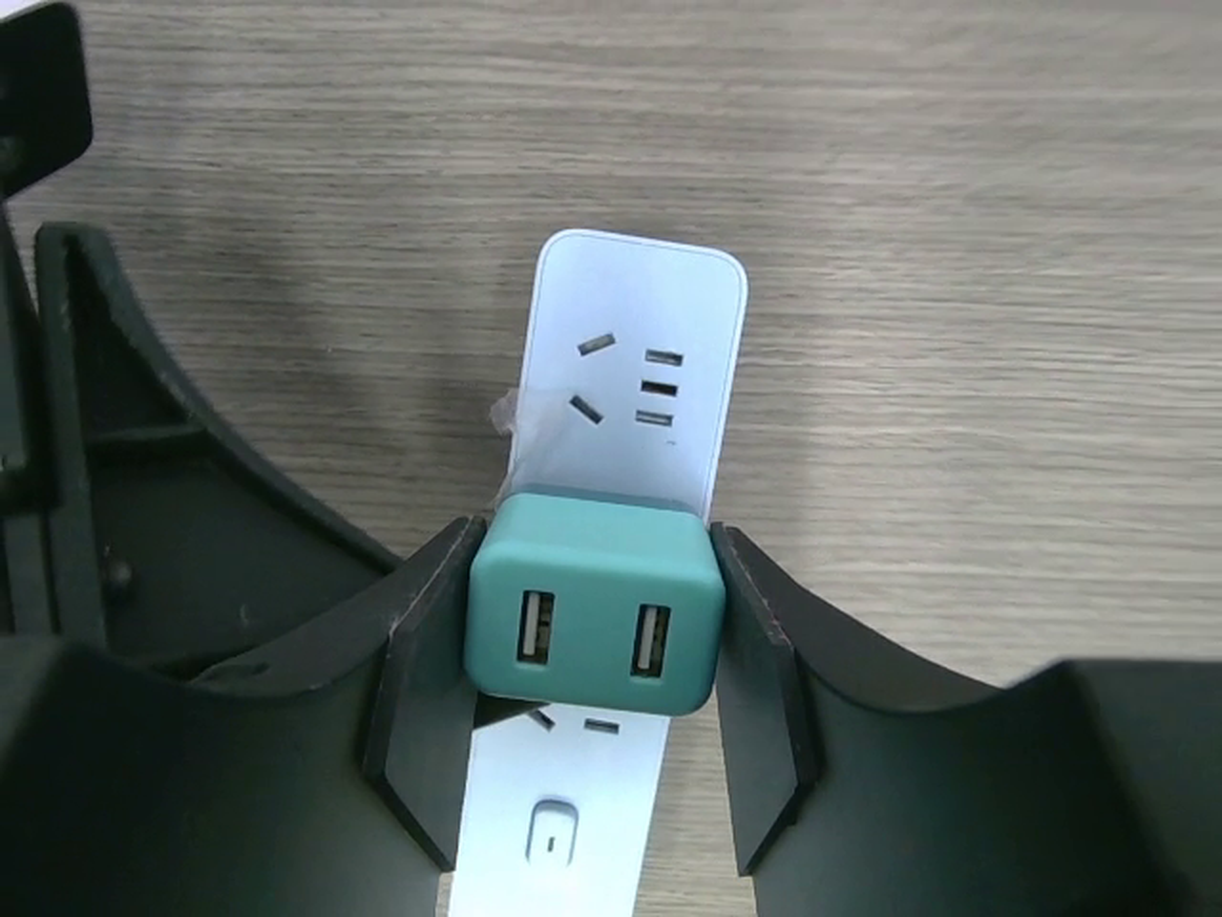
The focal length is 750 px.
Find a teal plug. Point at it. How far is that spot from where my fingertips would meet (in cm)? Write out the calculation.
Where the fingertips would meet: at (599, 548), depth ≈ 14.9 cm
Teal plug: at (596, 602), depth ≈ 11.4 cm
Forward = object depth − fingertip depth = 11.4 − 14.9 = -3.5 cm
Right of the fingertips ≈ 0.0 cm
Down from the fingertips ≈ 0.4 cm
Distance = √(forward² + right² + down²) = √((-3.5)² + 0.0² + 0.4²) = 3.5 cm
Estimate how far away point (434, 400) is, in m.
0.19
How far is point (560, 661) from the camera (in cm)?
11.6
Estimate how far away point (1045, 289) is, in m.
0.18
